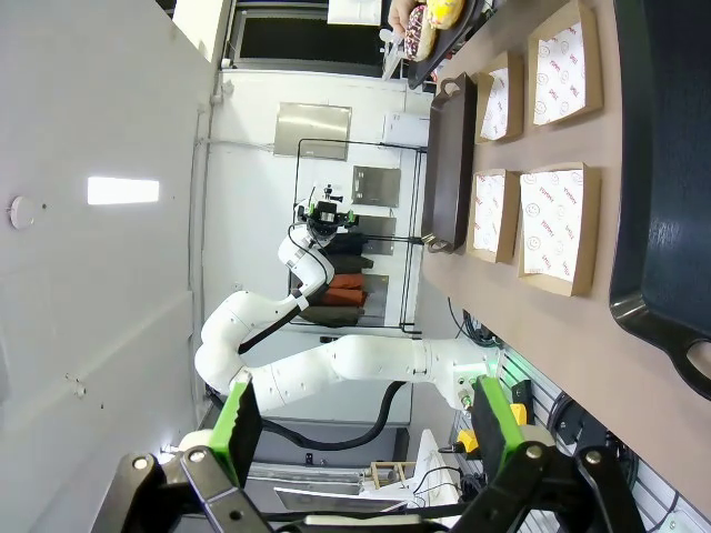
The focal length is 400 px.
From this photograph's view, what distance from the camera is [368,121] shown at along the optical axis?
4366 millimetres

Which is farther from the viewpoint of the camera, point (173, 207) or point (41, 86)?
point (173, 207)

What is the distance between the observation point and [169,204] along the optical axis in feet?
11.207

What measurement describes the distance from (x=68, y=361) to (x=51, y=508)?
3.043 feet

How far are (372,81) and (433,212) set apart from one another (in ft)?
12.782

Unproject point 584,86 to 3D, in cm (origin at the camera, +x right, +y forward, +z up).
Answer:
(24.4, 35.0, 20.4)

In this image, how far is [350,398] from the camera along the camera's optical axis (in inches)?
175.75

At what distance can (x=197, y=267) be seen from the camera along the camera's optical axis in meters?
4.226

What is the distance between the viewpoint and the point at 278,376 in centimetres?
93.4

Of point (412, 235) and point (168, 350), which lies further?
point (412, 235)

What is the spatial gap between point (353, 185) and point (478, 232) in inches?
152.06

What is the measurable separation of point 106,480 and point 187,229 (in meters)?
2.570

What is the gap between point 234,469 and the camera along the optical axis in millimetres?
100

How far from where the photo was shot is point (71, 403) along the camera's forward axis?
1952mm

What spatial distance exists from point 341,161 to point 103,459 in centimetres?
373.5

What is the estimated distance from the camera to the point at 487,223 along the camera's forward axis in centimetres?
64.6

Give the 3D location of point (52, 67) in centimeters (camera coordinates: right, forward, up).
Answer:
(-161.7, 148.0, 110.7)

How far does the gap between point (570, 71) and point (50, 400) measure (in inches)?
102.21

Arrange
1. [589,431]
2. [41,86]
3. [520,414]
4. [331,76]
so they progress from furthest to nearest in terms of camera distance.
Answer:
[331,76]
[41,86]
[520,414]
[589,431]

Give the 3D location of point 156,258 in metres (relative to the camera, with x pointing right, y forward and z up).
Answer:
(-1.760, 3.221, 0.152)

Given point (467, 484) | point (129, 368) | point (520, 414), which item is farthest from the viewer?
point (129, 368)

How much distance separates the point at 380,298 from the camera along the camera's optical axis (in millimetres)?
4526

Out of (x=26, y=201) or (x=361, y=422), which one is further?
(x=361, y=422)
